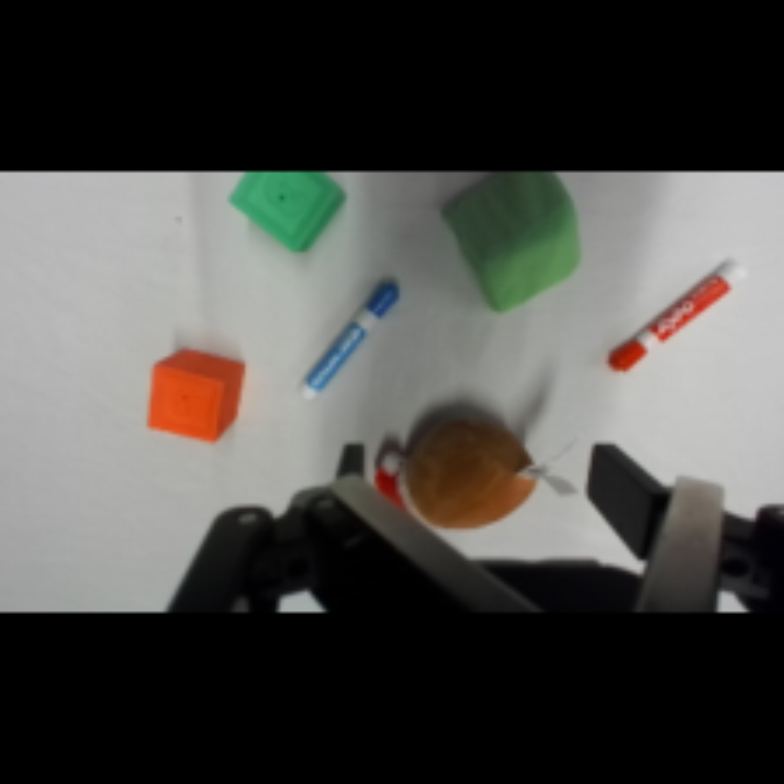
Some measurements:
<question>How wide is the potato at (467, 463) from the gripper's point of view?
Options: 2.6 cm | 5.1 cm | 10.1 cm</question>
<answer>10.1 cm</answer>
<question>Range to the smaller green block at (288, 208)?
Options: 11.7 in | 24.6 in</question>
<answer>11.7 in</answer>
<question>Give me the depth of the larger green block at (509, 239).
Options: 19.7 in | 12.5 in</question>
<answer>12.5 in</answer>
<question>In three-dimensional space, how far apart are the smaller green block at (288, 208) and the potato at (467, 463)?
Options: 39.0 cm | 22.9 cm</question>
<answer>22.9 cm</answer>
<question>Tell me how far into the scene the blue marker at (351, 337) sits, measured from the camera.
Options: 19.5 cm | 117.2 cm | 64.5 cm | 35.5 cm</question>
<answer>35.5 cm</answer>
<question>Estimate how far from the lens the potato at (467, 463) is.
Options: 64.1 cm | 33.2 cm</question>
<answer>33.2 cm</answer>
